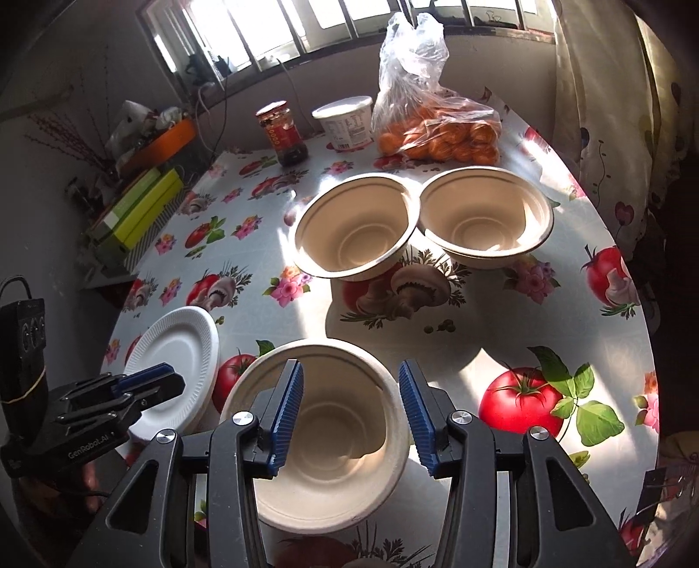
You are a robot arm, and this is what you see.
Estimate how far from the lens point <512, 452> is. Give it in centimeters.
6.2
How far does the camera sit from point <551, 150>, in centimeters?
25.6
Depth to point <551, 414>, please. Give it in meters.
0.139
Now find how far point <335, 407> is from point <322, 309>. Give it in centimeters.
9.7
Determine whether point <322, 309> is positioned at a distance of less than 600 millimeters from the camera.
yes
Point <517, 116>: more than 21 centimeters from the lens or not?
yes
